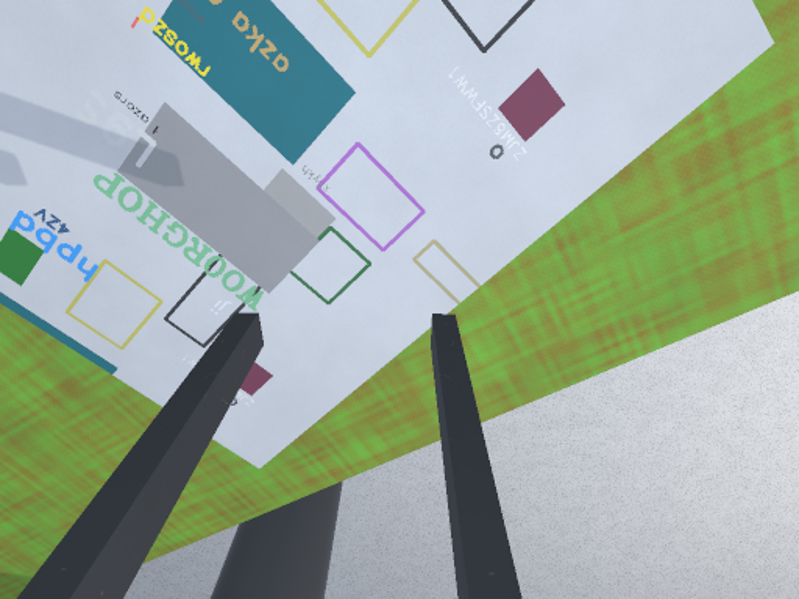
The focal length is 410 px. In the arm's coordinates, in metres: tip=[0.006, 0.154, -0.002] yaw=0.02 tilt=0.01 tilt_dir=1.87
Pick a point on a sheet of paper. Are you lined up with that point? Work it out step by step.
Sheet of paper: pixel (314, 169)
Where the gripper would land: (362, 262)
Offset right in the picture: about -0.017 m
Offset up in the picture: about 0.039 m
Picture right, in the arm's axes = (cos(yaw), sin(yaw)) = (cos(0.02), sin(0.02)) = (1.000, 0.020)
Picture up, in the arm's axes = (-sin(yaw), cos(yaw)) = (-0.020, 1.000)
Move = offset right * picture right + offset up * picture up = -0.017 * (1.000, 0.020) + 0.039 * (-0.020, 1.000) = (-0.018, 0.039) m
Goal = tip + move = (0.006, 0.154) + (-0.018, 0.039) = (-0.012, 0.193) m
Distance to move = sqrt((-0.018)^2 + 0.039^2) = 0.043 m
Lined up (within 0.02 m)? 0.043 >= 0.02, so no
